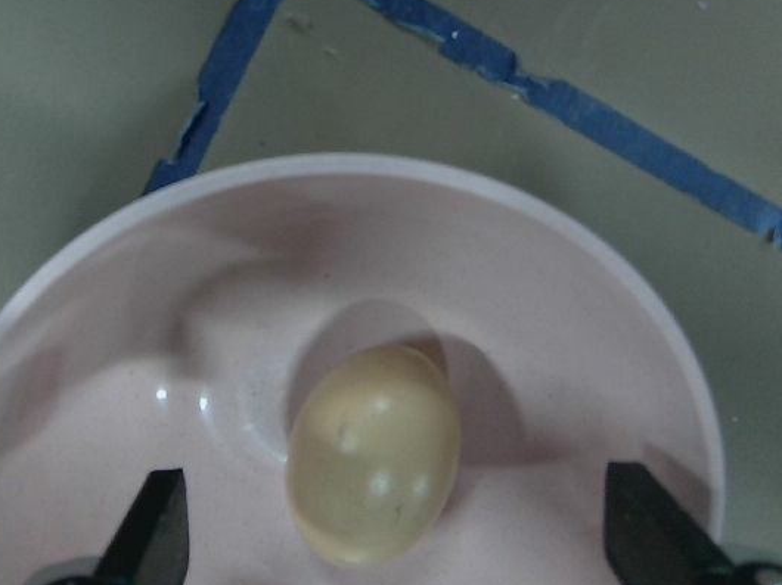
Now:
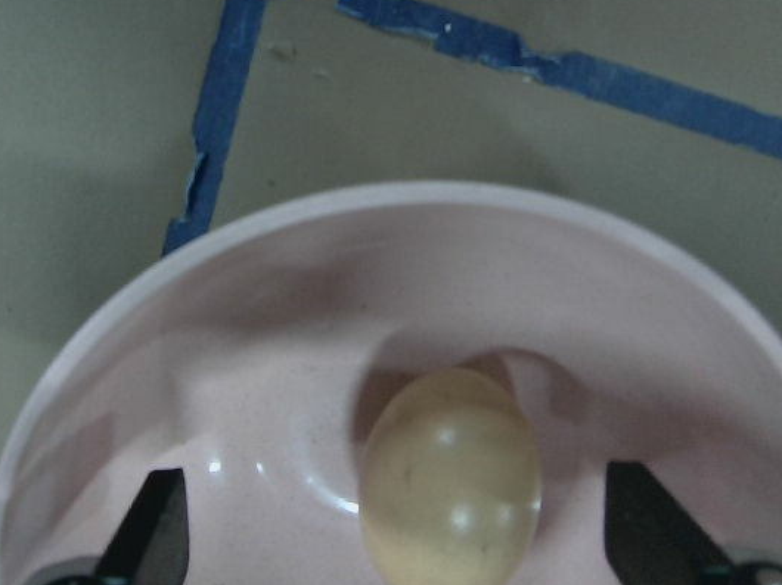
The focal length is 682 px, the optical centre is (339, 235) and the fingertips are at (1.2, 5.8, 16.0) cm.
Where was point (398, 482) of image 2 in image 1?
[331, 437]
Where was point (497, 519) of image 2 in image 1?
[415, 487]
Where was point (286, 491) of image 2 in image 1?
[219, 437]
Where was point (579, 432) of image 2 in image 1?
[498, 424]
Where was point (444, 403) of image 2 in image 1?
[386, 373]
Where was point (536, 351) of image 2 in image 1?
[474, 344]
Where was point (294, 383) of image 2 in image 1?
[246, 336]
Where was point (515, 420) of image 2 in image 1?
[447, 401]
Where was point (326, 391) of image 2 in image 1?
[275, 349]
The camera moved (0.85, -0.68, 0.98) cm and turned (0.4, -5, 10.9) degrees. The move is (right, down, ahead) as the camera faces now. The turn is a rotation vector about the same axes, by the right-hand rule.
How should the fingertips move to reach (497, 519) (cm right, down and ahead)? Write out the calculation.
Same point in image 1: (415, 487)
Lens distortion: small
Without the rotation = (415, 487) rotated by (-0.4, 5, -10.9) degrees = (524, 472)
Disparity in y = 472 - 519 = -47 px
Pixels from centre = 472 - 235 = 237 px
Depth = (focal length * move down - pixels from centre * move ahead) / disparity = (682 * (-0.68) - 237 * 0.98) / (-47) = (-463.76 - 232.26) / (-47) = -696.02 / (-47) = 14.8 cm
Right of the camera = (x - centre x) * depth / focal length = (497 - 339) * 14.8 / 682 = 3.4 cm
Down from the camera = (y - centre y) * depth / focal length = (519 - 235) * 14.8 / 682 = 6.2 cm
Offset = (right, down, depth) - fingertips = (3.4, 6.2, 14.8) - (1.2, 5.8, 16.0) = (2.2, 0.4, -1.2) cm
Between the fingers? maybe
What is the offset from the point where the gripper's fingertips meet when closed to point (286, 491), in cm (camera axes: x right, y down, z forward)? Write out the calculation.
Same point in image 1: (219, 437)
Lens distortion: small
Without the rotation = (219, 437) rotated by (-0.4, 5, -10.9) degrees = (319, 454)
Disparity in y = 454 - 491 = -37 px
Pixels from centre = 454 - 235 = 219 px
Depth = (focal length * move down - pixels from centre * move ahead) / disparity = (682 * (-0.68) - 219 * 0.98) / (-37) = (-463.76 - 214.62) / (-37) = -678.38 / (-37) = 18.3 cm
Right of the camera = (x - centre x) * depth / focal length = (286 - 339) * 18.3 / 682 = -1.4 cm
Down from the camera = (y - centre y) * depth / focal length = (491 - 235) * 18.3 / 682 = 6.9 cm
Offset = (right, down, depth) - fingertips = (-1.4, 6.9, 18.3) - (1.2, 5.8, 16.0) = (-2.6, 1.1, 2.3) cm
Between the fingers? no
